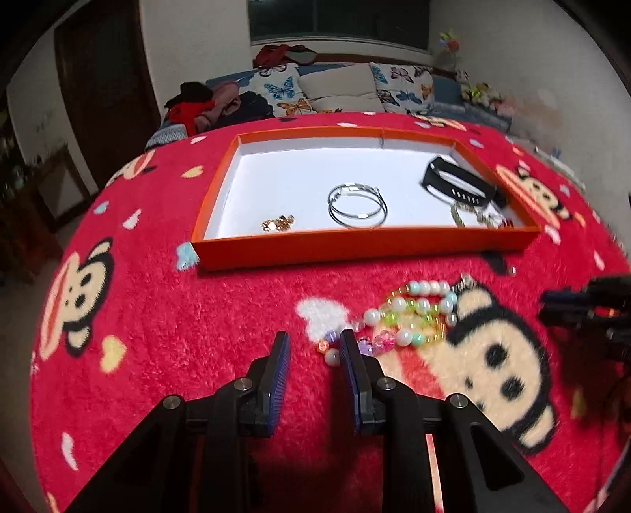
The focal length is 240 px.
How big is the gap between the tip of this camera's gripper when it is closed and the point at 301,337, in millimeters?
10

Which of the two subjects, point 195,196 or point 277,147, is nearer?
point 195,196

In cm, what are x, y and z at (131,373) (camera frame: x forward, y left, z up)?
(11.7, 12.3, -6.6)

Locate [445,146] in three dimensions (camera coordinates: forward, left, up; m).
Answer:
(0.274, -0.184, 0.181)

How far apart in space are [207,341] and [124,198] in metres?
0.279

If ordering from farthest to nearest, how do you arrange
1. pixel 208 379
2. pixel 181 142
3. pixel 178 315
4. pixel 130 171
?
pixel 181 142
pixel 130 171
pixel 178 315
pixel 208 379

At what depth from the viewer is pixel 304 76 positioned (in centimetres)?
124.7

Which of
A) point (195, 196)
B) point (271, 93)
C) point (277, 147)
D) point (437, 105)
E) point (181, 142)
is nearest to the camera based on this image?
point (195, 196)

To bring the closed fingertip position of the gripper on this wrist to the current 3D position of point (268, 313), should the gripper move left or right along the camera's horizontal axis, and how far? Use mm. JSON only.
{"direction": "left", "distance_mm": 29}

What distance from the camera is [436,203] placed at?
8.28 inches

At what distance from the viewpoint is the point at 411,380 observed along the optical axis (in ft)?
0.385

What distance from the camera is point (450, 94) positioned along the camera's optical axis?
1.505 metres

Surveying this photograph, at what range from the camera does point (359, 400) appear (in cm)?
7.1

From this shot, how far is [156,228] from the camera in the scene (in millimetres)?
202

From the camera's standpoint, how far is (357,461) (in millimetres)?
93

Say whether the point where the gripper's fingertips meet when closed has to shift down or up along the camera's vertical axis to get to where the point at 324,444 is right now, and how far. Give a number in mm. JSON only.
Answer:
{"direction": "down", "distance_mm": 50}

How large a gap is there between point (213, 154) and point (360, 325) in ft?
1.015

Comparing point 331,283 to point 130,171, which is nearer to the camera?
point 331,283

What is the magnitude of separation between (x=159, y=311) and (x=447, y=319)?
195mm

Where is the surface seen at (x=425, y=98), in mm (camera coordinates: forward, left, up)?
(1438, -888, 1433)

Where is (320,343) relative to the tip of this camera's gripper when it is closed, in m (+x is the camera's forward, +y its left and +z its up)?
(0.002, -0.003, -0.004)

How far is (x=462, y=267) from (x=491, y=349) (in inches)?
2.68

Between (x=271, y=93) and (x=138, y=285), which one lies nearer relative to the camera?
(x=138, y=285)

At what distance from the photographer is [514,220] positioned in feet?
0.623

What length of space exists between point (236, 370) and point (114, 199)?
1.084 feet

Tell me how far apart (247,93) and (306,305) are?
1.560m

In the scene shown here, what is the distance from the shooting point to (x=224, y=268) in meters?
0.163
